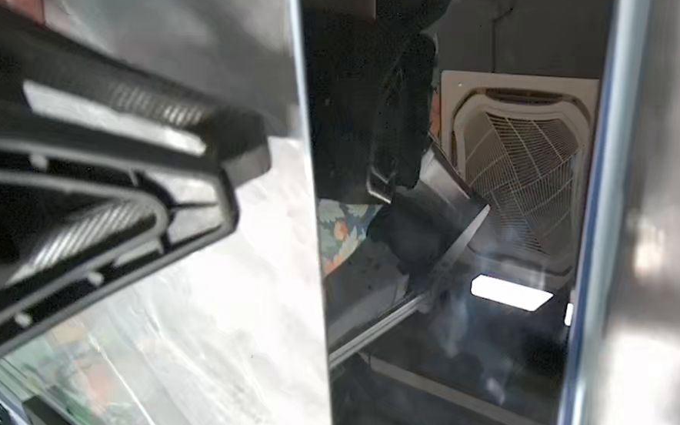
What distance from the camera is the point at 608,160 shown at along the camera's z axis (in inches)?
3.07

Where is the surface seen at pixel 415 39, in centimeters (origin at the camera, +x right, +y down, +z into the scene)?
(1.5, -3.1, 10.0)

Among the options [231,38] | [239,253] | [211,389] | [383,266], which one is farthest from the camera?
[211,389]

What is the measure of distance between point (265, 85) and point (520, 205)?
0.286 ft

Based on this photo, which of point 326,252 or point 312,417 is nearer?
point 326,252

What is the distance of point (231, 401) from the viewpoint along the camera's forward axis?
24.8cm

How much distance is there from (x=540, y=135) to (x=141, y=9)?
0.148 meters

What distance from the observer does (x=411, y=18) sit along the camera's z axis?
0.326ft

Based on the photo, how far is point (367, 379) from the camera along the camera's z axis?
13.8 cm

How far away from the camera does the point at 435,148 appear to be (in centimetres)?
10.3

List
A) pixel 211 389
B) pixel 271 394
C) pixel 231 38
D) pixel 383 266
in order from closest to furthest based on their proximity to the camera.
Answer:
1. pixel 383 266
2. pixel 231 38
3. pixel 271 394
4. pixel 211 389

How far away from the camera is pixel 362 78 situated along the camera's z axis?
0.113 metres

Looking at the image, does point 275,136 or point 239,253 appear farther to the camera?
point 239,253

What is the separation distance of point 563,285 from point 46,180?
10.8 centimetres

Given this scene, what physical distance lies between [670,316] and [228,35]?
0.440 feet

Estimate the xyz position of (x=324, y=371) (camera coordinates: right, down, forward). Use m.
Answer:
(-0.004, 0.051, 0.184)

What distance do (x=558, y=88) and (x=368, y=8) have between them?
44mm

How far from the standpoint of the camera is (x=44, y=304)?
13.9 centimetres

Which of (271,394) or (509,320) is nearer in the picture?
(509,320)

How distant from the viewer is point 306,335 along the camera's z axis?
0.184 metres

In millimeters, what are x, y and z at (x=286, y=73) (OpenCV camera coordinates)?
(-12, -34, 147)

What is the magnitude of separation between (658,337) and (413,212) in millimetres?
56

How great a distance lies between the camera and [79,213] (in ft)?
0.466
